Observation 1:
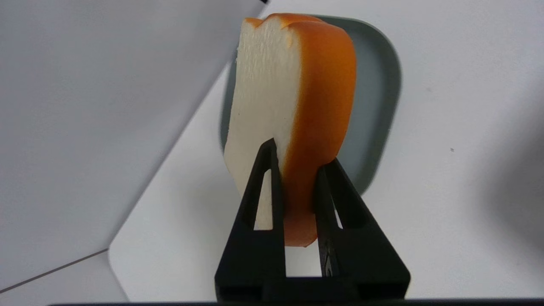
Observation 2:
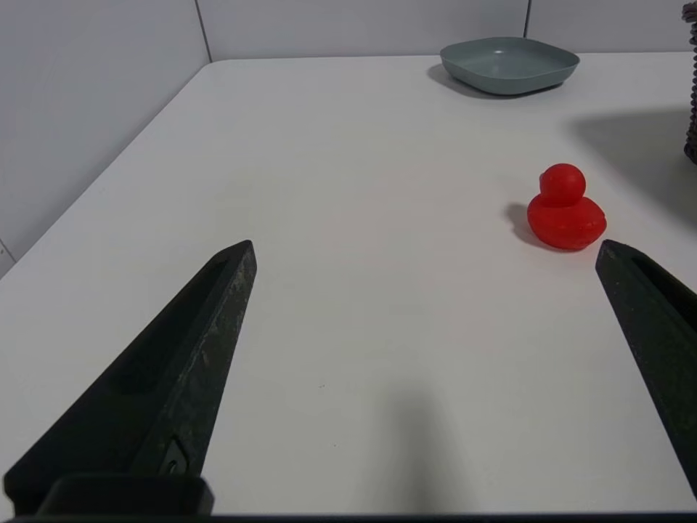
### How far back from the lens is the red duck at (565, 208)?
about 28.3cm

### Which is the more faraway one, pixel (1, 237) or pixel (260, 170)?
pixel (260, 170)

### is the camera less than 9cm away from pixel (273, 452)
no

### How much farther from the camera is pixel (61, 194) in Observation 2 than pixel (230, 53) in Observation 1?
11.7cm

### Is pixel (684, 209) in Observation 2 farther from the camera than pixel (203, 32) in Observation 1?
yes

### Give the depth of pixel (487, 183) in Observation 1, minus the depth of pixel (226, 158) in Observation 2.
-24.1cm

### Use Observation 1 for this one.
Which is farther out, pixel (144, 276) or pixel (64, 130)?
pixel (144, 276)

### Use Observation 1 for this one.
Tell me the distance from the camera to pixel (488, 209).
about 17.1cm

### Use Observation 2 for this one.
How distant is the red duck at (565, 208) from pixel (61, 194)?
about 37.1cm

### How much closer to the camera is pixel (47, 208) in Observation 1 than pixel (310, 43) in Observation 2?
32.3cm

